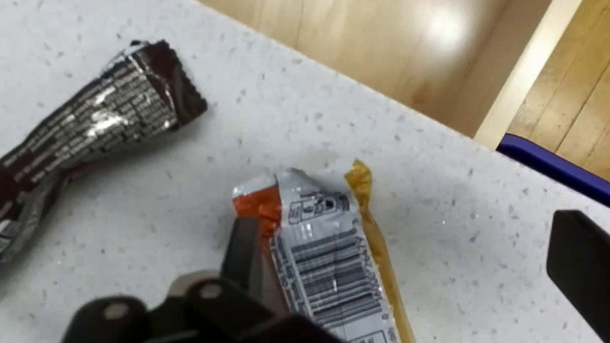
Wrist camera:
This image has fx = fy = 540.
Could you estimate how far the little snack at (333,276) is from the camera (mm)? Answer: 186 mm
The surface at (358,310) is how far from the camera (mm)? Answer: 187 mm
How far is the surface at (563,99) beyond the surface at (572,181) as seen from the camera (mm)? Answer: 466 mm
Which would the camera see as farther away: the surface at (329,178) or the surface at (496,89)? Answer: the surface at (496,89)
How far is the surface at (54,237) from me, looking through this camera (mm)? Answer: 217 mm
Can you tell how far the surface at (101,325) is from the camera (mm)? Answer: 101 mm
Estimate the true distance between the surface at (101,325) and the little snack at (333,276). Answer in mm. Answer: 98 mm
